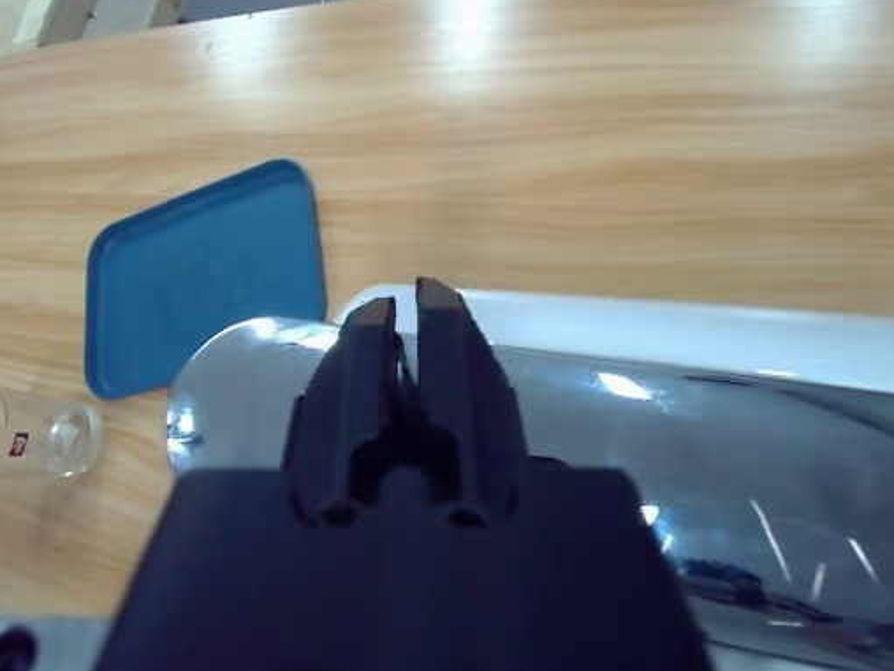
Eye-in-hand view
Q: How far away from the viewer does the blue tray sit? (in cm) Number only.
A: 43.1
